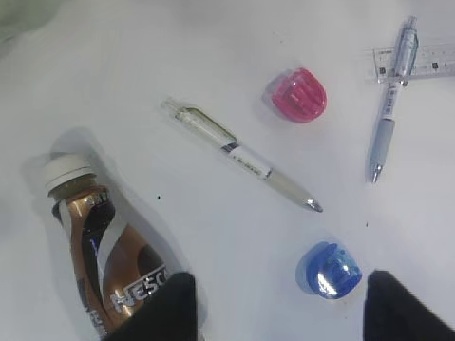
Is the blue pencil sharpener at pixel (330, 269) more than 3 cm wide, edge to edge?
Yes.

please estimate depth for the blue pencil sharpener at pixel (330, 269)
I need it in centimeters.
36.6 cm.

